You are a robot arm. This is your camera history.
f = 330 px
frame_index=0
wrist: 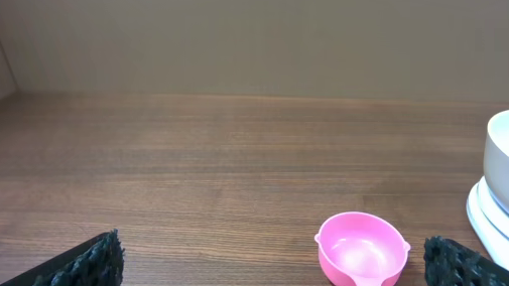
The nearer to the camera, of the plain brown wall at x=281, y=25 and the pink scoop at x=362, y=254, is the pink scoop.
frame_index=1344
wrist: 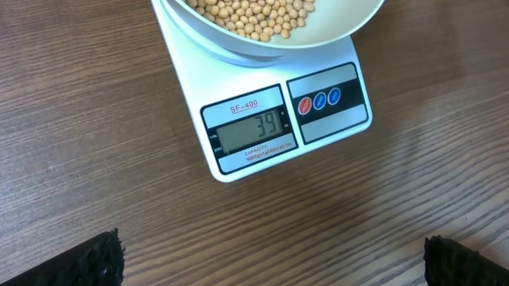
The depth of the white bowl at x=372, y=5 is 19 cm.
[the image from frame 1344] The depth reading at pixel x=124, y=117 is 26 cm.
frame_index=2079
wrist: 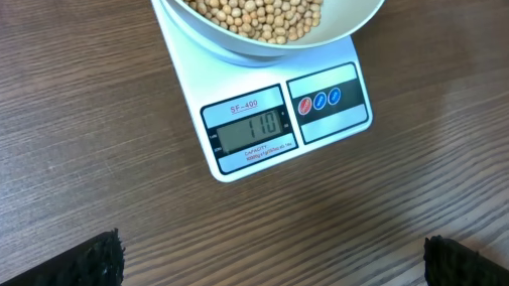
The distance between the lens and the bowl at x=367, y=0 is 21 cm.
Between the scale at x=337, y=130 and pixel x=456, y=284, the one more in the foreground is pixel x=456, y=284.
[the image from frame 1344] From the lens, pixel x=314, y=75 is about 27 cm away.
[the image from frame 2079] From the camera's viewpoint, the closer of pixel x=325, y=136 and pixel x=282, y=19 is pixel x=282, y=19.
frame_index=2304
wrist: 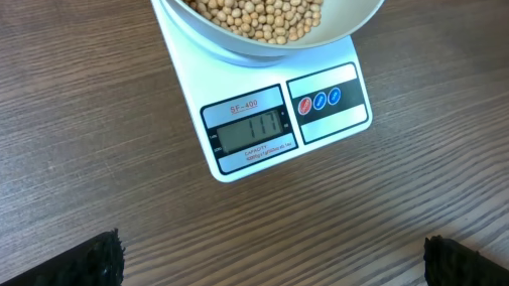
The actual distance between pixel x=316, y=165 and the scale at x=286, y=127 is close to 5 cm.
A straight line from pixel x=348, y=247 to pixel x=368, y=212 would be 4 cm long.
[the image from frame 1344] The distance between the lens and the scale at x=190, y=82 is 25 cm.
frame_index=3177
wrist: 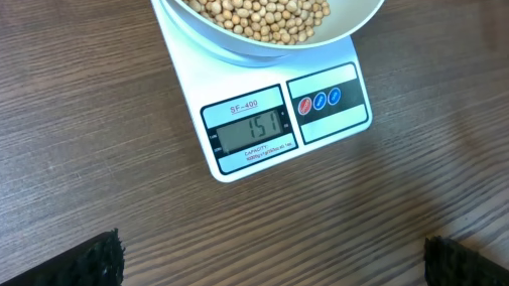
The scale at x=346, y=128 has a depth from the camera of 28 cm.
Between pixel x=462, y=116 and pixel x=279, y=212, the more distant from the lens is pixel x=462, y=116.
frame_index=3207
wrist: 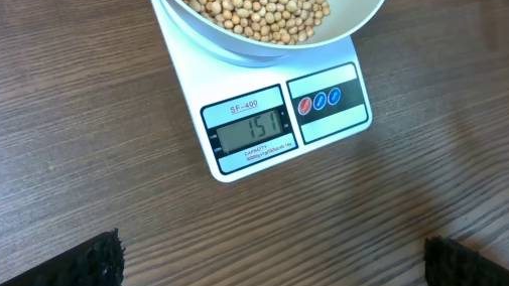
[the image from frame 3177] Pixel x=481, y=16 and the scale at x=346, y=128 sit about 23 cm from each other.
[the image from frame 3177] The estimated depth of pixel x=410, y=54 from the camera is 32 cm.
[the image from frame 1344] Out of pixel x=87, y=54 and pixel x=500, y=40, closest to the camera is pixel x=87, y=54.
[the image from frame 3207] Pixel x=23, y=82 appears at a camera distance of 24 cm.
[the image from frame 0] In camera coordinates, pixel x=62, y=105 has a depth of 60 cm.
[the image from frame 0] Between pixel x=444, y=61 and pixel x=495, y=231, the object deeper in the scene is pixel x=444, y=61.
